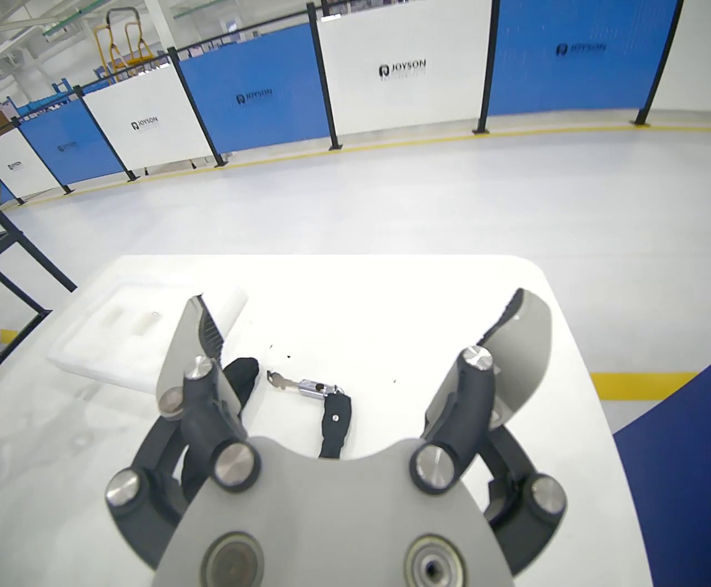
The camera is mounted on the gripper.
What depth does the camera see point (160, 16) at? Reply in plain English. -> The z-distance from the camera to point (160, 16) is 208.0 centimetres.
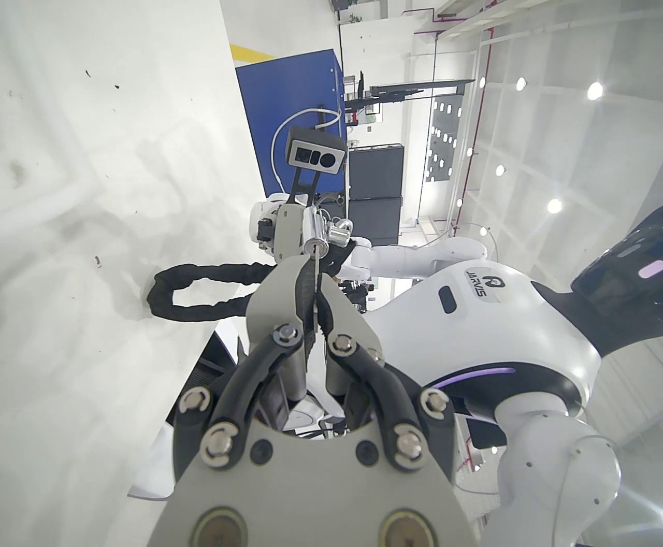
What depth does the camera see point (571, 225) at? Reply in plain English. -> The z-distance from the camera to point (571, 225) is 349.9 centimetres.
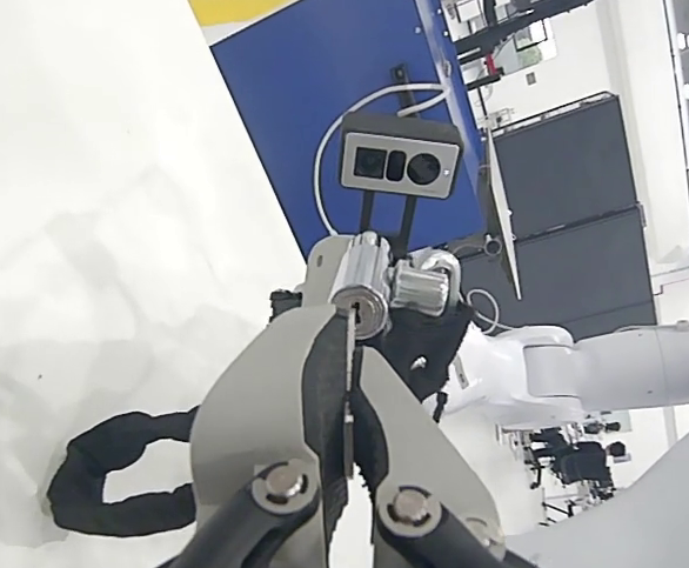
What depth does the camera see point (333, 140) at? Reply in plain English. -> The z-distance from the camera to point (333, 140) is 89.1 centimetres.
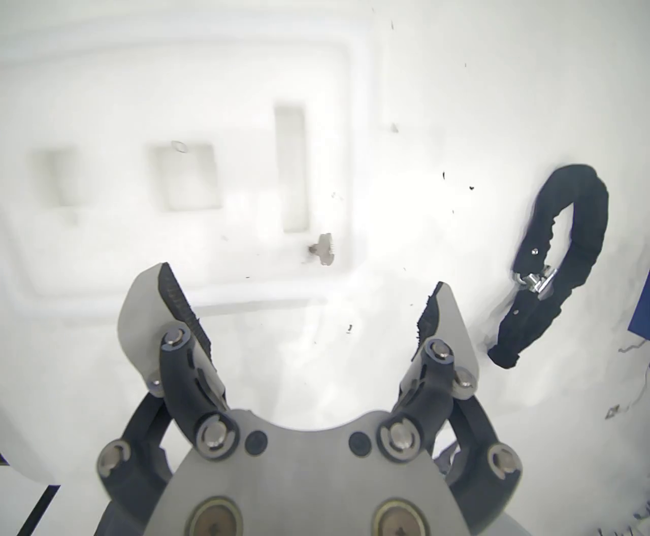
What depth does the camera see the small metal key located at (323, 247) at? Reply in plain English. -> The z-distance from the camera to the small metal key located at (323, 247) is 21.0 centimetres.
